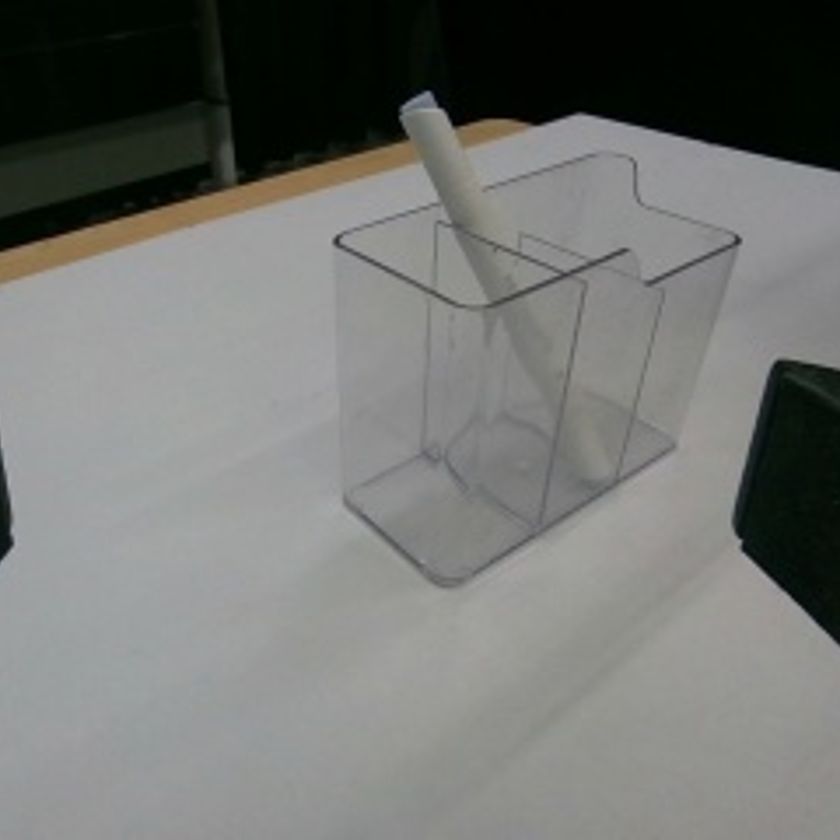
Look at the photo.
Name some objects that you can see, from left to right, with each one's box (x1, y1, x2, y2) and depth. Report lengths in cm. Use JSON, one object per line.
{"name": "clear plastic organizer", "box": [336, 154, 738, 584], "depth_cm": 20.5}
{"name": "white marker", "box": [399, 91, 616, 483], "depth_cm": 22.9}

